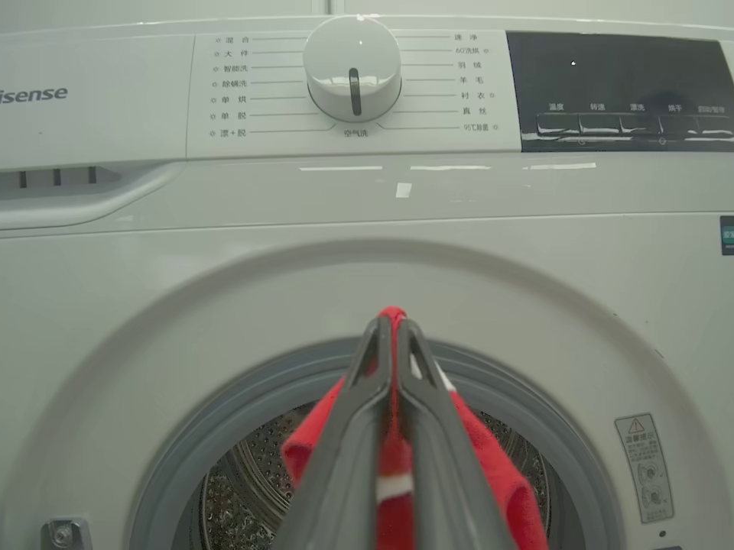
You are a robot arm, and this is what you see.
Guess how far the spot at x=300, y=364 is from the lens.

About 22.9 cm

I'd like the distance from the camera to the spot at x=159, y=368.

About 23.2 cm

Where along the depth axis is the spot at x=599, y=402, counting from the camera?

About 22.2 cm

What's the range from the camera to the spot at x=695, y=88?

About 21.8 cm

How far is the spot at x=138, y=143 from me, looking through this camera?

About 22.2 cm

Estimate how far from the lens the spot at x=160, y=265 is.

About 22.0 cm

